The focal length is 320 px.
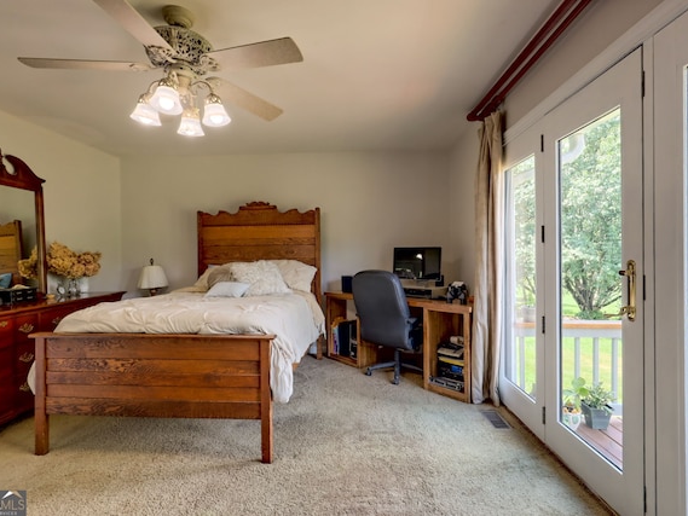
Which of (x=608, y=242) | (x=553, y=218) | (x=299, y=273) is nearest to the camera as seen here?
(x=608, y=242)

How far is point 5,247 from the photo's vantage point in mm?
2578

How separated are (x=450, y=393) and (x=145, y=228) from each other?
391 cm

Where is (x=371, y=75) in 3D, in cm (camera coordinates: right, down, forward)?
(18, -123, 216)

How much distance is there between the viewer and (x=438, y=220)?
3900 millimetres

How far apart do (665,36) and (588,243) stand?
34.2 inches

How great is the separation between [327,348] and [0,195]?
3272 mm

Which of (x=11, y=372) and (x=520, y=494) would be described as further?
(x=11, y=372)

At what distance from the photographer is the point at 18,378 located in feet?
7.26

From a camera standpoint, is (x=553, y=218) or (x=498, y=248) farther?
(x=498, y=248)

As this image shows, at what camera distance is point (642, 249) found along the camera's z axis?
1.31 meters

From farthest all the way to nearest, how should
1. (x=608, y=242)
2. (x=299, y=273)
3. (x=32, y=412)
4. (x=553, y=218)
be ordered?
(x=299, y=273), (x=32, y=412), (x=553, y=218), (x=608, y=242)

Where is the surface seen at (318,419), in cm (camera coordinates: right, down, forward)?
(-18, 116, 228)

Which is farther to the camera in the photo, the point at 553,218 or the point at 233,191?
the point at 233,191

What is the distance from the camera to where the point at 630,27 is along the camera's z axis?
1.34 metres

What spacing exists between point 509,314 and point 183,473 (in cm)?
236

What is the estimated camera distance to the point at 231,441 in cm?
201

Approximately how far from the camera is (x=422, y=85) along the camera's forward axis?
2.30 m

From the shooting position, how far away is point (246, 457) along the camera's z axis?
6.09 feet

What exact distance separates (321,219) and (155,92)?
2.51 metres

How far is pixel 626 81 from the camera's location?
1.36m

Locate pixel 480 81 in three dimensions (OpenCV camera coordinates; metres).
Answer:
(0.95, -1.23, 2.26)

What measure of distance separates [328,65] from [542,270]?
1.84 m
